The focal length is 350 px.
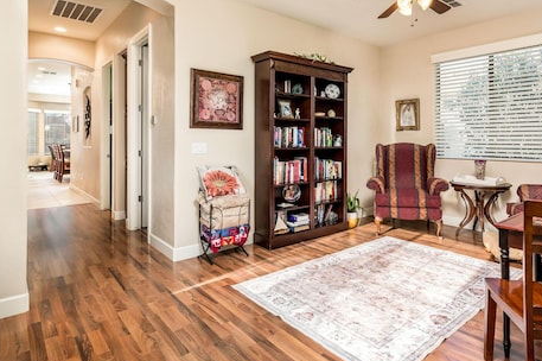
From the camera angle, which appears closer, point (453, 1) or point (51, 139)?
point (453, 1)

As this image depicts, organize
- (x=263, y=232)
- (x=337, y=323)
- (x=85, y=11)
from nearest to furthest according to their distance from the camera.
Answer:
(x=337, y=323) → (x=263, y=232) → (x=85, y=11)

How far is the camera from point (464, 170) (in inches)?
179

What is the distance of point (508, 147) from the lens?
4105 millimetres

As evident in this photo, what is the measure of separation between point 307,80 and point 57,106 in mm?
12413

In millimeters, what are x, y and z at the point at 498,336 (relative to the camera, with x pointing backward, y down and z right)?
(-2025, 956, 1396)

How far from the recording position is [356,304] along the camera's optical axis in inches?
98.0

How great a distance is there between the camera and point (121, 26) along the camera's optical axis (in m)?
5.06

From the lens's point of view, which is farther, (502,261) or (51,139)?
(51,139)

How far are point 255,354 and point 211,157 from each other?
2281 mm

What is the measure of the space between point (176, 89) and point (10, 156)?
4.87ft

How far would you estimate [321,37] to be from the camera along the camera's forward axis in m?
4.73

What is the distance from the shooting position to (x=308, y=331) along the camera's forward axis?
85.9 inches

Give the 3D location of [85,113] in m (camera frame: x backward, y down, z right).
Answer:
(-7.15, -1.27, -3.44)

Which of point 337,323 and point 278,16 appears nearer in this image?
point 337,323

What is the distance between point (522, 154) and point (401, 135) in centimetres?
176

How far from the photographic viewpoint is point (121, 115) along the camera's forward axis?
5394 mm

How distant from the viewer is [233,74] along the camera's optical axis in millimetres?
3912

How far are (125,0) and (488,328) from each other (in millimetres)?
4997

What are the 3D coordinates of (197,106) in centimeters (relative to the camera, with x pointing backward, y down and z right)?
(-367, -75, -72)

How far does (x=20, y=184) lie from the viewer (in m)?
2.61

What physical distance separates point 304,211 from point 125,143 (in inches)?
112

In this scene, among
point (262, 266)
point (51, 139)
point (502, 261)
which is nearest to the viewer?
point (502, 261)
